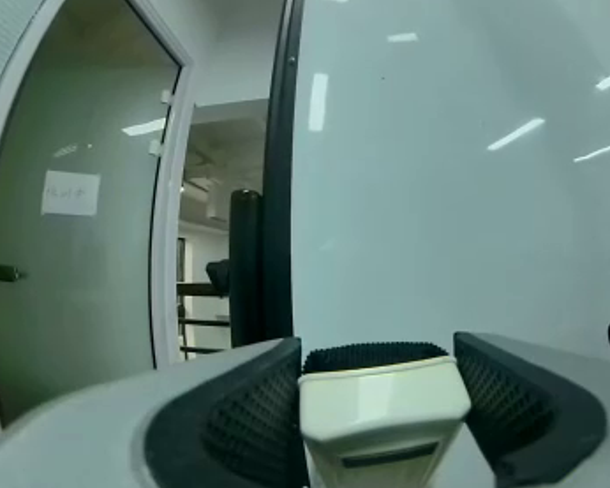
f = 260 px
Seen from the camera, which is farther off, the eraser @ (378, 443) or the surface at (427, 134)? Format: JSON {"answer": "surface at (427, 134)"}
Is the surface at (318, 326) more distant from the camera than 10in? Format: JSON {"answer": false}
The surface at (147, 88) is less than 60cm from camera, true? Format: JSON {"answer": false}
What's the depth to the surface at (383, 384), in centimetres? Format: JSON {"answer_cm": 7.0}
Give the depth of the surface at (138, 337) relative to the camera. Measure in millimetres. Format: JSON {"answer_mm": 1347}
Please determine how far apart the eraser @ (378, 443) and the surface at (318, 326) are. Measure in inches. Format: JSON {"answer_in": 4.5}
